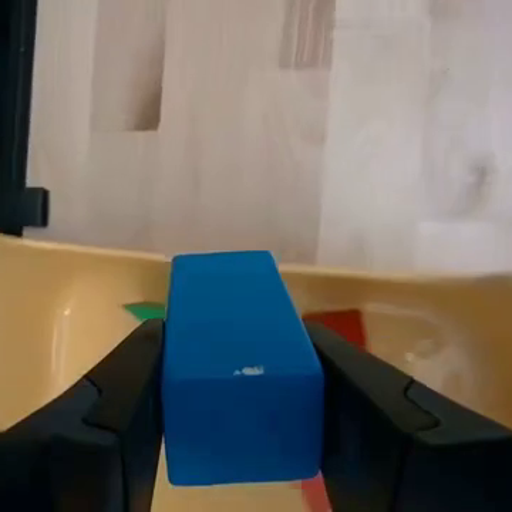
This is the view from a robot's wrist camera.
**Question:** How much jaw opening does the blue block require?
(A) 2.8 cm (B) 4.9 cm
**Answer:** (A)

